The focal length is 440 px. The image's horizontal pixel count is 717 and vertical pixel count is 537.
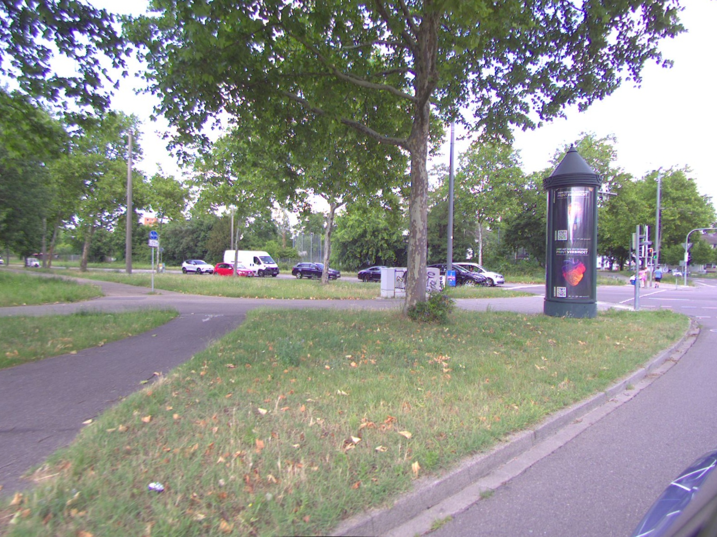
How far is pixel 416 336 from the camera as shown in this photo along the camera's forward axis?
27.4 feet

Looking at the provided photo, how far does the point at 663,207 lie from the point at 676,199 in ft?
14.5

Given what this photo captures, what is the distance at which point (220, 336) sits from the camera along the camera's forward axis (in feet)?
24.3

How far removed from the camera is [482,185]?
156 feet

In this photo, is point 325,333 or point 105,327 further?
point 105,327

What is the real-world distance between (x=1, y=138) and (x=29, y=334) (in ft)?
14.5

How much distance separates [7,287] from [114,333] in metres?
8.62

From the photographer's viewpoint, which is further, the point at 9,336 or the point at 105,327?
the point at 105,327

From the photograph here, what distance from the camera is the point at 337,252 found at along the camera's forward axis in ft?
181

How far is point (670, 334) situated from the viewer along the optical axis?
979 cm

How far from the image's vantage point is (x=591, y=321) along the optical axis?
11.5m

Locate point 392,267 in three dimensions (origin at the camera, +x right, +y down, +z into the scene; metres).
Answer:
(1.58, -0.04, 20.95)

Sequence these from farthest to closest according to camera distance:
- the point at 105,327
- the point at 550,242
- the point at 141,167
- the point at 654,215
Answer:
the point at 654,215, the point at 141,167, the point at 550,242, the point at 105,327

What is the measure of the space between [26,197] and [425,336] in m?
19.0

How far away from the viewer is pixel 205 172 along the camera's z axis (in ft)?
117

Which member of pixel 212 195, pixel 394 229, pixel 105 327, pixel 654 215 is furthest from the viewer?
pixel 654 215

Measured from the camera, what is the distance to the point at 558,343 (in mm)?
8040

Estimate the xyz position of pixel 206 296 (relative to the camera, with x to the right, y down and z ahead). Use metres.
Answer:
(-6.57, 1.17, 18.85)

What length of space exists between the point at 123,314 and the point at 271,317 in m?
3.64

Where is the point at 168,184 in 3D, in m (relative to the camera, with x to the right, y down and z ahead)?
(-16.66, -7.10, 37.78)

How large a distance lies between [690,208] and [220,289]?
53.5m

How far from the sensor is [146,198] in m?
36.9

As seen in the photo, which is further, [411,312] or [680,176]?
[680,176]
